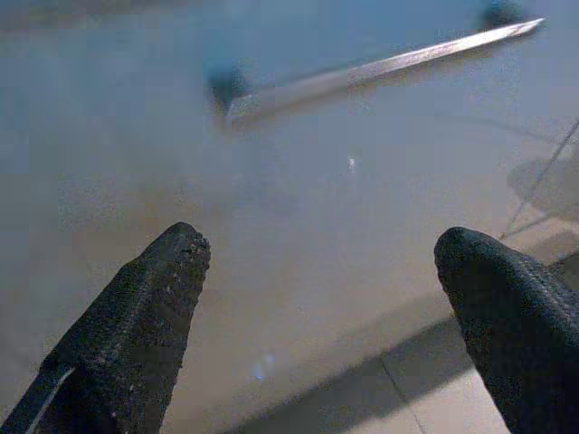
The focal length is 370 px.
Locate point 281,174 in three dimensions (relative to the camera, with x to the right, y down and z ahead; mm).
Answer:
(-6, -27, 238)

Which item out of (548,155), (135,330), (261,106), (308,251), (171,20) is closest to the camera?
(135,330)

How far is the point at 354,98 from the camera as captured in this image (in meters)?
0.209

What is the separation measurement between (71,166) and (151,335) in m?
0.140

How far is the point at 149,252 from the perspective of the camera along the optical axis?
8.3cm

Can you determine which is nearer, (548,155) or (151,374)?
(151,374)

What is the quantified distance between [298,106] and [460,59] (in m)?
0.107

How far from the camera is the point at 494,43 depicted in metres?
0.223

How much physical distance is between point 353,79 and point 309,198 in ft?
0.315

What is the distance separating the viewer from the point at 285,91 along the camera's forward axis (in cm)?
18.6

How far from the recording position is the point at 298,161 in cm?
23.5

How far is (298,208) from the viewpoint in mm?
273

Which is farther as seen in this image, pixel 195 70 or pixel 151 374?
pixel 195 70

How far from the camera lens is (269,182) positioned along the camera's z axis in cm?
23.9

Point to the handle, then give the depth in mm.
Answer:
[380,66], 200 mm

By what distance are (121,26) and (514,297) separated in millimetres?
156

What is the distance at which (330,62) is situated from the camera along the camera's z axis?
18.5 centimetres

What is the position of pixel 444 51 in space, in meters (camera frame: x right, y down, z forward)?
(0.088, -0.095, 0.210)
